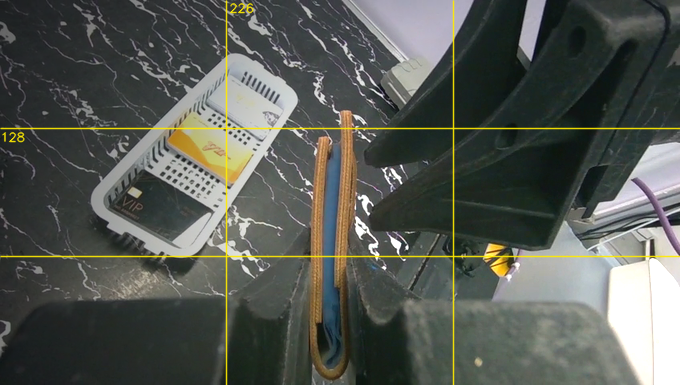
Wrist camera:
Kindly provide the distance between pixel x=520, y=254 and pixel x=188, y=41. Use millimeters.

about 647 millimeters

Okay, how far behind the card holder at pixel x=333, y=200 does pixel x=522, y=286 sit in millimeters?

about 497 millimeters

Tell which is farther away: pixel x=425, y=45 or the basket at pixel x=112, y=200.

pixel x=425, y=45

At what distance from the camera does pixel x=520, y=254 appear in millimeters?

about 629 millimeters

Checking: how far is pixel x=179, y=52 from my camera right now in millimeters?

about 459 millimeters

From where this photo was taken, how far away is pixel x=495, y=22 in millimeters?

about 144 millimeters

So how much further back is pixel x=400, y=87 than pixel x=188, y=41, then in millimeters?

about 132 millimeters

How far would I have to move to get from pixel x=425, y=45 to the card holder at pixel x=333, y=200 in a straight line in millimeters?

about 754 millimeters

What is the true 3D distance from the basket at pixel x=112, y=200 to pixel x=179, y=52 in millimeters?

about 231 millimeters

